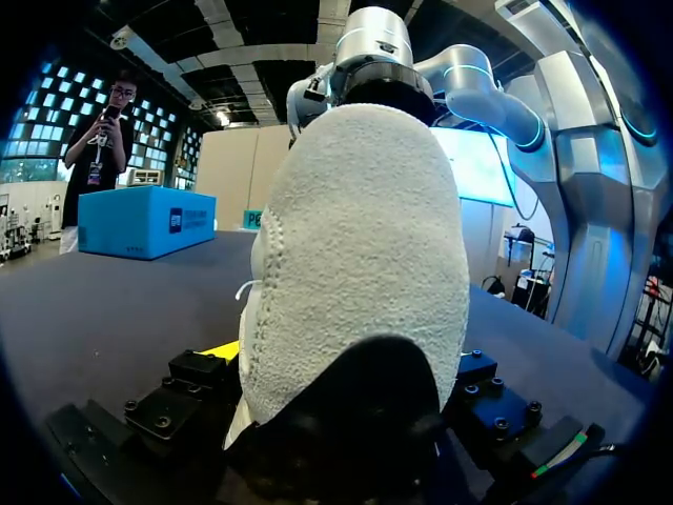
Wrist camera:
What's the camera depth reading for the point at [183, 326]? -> 5.9 inches.
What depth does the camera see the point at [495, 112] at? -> 12.0 inches.
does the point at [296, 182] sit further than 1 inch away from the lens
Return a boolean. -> True
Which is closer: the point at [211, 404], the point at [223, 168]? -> The point at [211, 404].
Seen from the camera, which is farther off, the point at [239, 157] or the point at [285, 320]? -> The point at [239, 157].
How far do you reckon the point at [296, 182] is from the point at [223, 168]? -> 107.3 inches.
